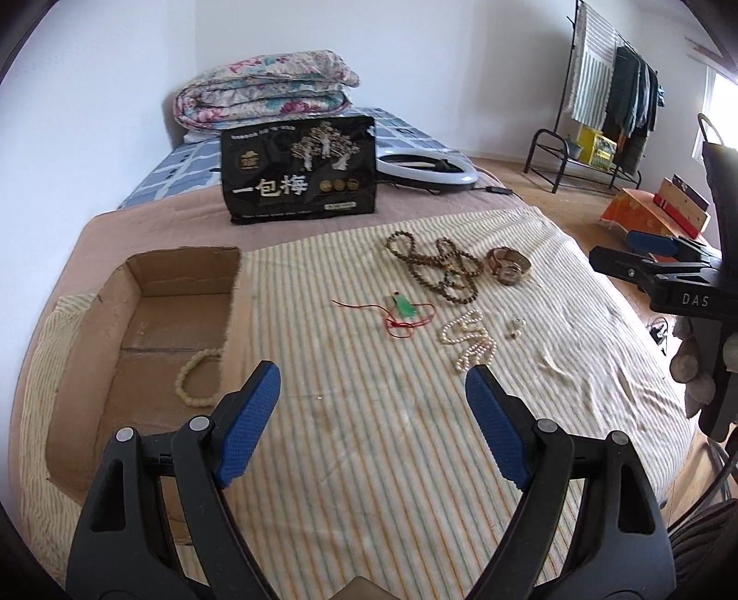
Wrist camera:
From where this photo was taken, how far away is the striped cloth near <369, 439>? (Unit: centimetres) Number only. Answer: 19.7
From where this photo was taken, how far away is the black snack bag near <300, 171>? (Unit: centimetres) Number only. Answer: 38.2
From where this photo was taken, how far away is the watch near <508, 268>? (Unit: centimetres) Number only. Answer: 32.7
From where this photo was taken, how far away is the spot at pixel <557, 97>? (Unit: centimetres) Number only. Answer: 147.6
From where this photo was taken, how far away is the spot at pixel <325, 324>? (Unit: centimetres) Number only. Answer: 27.2
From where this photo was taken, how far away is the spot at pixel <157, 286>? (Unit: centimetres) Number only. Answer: 26.5
